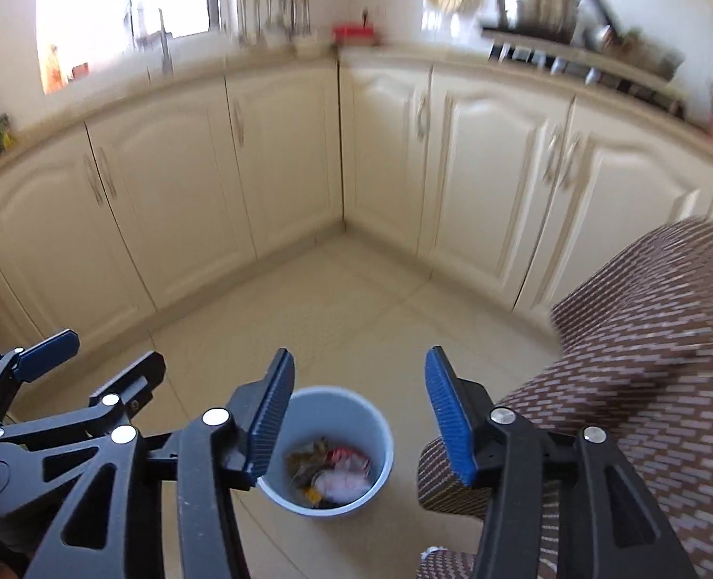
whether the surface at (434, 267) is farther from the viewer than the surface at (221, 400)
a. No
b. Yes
b. Yes
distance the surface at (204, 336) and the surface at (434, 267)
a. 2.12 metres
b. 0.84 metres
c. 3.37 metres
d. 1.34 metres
b. 0.84 metres
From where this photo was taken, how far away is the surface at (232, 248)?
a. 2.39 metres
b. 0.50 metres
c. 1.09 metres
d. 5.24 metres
c. 1.09 metres
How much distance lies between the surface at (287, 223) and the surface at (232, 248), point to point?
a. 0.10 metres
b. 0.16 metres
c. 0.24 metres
c. 0.24 metres
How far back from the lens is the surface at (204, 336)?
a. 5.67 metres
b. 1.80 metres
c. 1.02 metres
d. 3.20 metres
c. 1.02 metres
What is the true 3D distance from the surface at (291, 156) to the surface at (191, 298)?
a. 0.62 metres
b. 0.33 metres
a. 0.62 metres
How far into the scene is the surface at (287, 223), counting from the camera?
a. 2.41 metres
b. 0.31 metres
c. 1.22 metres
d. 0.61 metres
c. 1.22 metres
